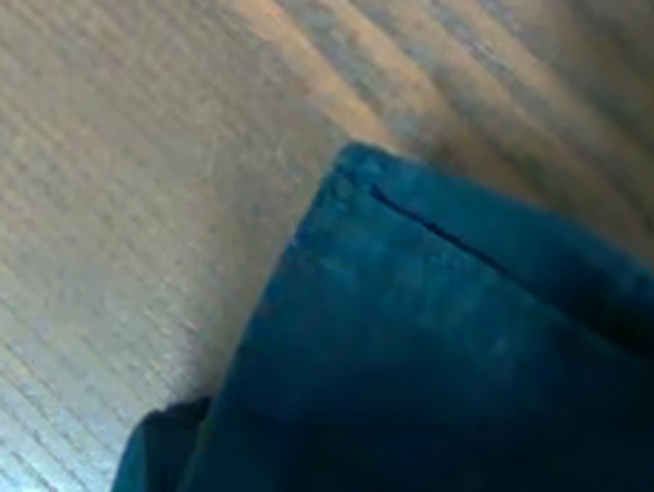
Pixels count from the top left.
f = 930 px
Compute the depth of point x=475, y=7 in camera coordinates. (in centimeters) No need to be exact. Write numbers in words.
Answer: nineteen centimetres
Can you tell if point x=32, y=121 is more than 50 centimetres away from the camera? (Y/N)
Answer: N
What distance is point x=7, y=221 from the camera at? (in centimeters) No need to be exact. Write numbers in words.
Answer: eighteen centimetres
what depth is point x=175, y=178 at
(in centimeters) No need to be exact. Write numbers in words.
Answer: eighteen centimetres
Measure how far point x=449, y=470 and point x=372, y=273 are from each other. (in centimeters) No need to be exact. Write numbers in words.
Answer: four centimetres
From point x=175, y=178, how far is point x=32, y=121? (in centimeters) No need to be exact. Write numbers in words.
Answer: three centimetres
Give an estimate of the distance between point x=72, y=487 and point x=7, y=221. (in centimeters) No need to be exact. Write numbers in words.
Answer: five centimetres
